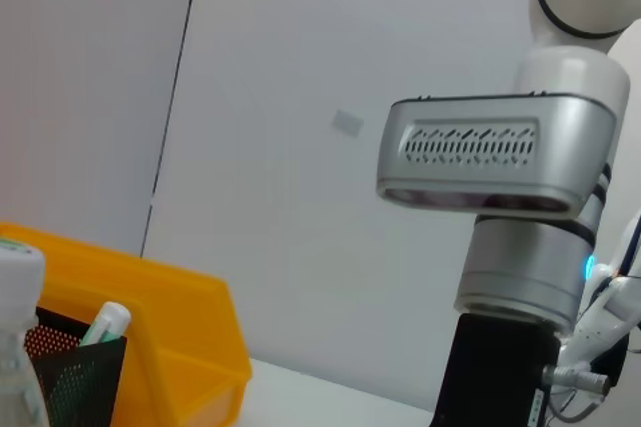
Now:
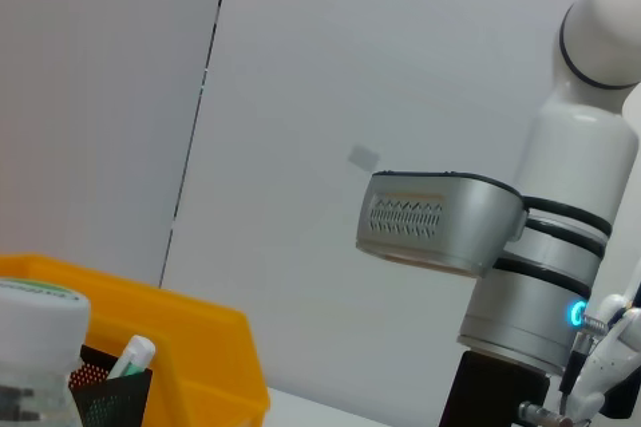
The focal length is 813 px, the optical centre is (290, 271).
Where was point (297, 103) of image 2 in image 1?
[279, 67]
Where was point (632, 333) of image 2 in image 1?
[618, 302]
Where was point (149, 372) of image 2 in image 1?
[123, 340]
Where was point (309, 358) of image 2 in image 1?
[294, 328]
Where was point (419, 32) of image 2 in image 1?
out of view
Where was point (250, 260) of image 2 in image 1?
[233, 229]
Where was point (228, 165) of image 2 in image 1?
[208, 132]
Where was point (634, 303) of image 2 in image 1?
[620, 271]
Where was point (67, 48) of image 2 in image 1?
[38, 8]
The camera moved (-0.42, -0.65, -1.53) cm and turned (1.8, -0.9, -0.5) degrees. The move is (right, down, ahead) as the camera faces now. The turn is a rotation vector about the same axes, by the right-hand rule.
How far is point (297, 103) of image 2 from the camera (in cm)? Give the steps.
In image 1: (279, 67)
Lens distortion: small
Without the rotation = (279, 67) rotated by (-1.8, 0.9, 0.5) degrees = (293, 94)
Shift in y = 94 − 103 = -9 px, too small to triangulate
Depth ≈ 88.2 cm
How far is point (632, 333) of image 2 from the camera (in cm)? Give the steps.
In image 1: (618, 302)
Lens distortion: small
Without the rotation = (618, 302) rotated by (-1.8, 0.9, 0.5) degrees = (633, 331)
Shift in y = 331 − 333 = -2 px, too small to triangulate
Depth ≈ 186.9 cm
